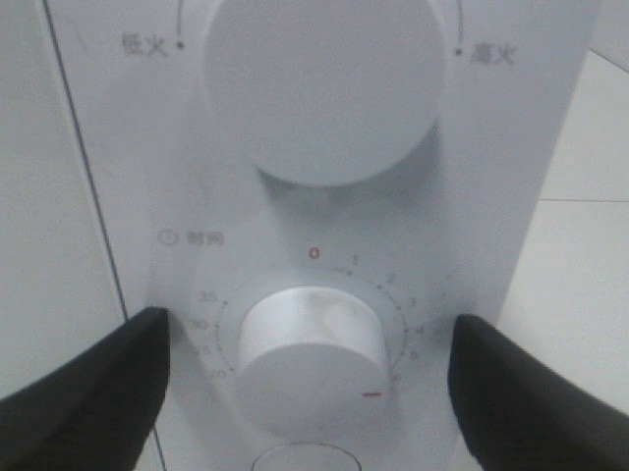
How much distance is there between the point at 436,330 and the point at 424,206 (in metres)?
0.037

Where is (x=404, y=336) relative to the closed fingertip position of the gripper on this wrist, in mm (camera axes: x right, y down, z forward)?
(22, -2, 3)

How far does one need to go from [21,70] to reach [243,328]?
0.229ft

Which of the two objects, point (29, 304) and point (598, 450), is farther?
point (29, 304)

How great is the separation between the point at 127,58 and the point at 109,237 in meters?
0.040

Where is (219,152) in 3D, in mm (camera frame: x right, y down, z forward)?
(-19, -13, 95)

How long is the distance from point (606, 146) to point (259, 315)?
483 mm

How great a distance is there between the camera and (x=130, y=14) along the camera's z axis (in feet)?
0.269

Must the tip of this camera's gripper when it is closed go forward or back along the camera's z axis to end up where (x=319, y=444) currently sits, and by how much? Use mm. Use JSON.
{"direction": "forward", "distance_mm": 27}

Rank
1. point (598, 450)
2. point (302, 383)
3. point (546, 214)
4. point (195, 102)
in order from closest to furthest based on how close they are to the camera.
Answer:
1. point (598, 450)
2. point (195, 102)
3. point (302, 383)
4. point (546, 214)

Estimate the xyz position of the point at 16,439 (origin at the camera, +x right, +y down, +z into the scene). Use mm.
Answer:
(-38, 28, 64)

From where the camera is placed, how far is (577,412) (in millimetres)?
79

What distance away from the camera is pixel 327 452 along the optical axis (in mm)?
150

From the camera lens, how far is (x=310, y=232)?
106mm

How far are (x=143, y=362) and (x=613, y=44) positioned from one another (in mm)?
840

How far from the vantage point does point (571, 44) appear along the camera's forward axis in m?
0.086

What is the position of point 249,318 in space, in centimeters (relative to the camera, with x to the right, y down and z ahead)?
(-1.6, 2.4, 11.7)

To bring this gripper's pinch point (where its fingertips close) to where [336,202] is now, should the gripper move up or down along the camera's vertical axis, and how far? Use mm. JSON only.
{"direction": "up", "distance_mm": 35}

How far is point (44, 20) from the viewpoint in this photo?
0.271 ft

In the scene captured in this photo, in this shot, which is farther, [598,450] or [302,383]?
[302,383]

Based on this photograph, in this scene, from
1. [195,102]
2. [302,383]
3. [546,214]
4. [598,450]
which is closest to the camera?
[598,450]

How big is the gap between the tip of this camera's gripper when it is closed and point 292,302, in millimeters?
16

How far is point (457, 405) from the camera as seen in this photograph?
11.6cm

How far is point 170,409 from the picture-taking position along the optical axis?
0.138 m

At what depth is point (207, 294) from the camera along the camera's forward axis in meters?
0.115

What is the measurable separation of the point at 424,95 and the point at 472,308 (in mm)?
64

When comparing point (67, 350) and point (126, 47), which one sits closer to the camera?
point (126, 47)
